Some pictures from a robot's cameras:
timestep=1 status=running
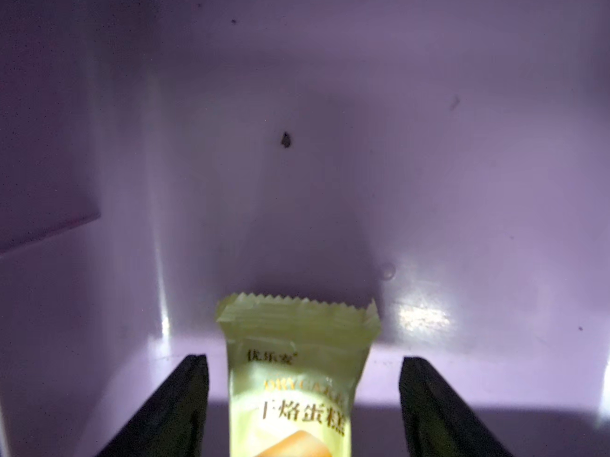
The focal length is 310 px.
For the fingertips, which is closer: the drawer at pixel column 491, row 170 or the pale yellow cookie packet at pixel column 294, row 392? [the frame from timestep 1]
the pale yellow cookie packet
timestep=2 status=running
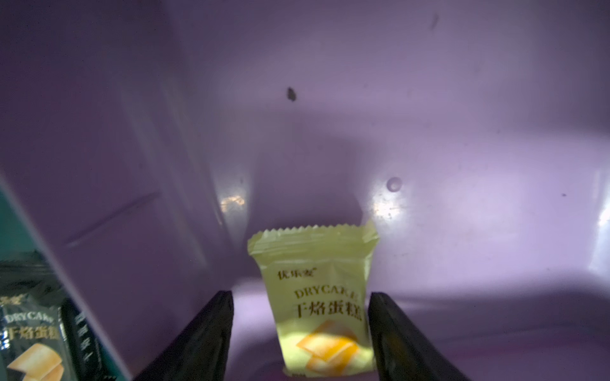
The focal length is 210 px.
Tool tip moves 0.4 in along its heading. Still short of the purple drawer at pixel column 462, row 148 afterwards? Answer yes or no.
yes
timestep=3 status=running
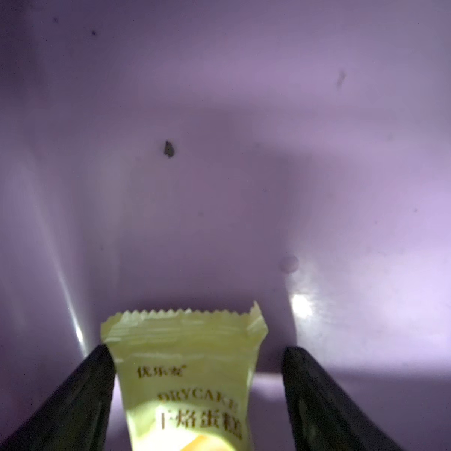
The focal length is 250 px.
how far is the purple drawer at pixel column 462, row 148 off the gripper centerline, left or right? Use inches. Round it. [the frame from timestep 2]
right by 3 in
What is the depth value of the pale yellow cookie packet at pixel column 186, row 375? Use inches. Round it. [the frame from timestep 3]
3 in
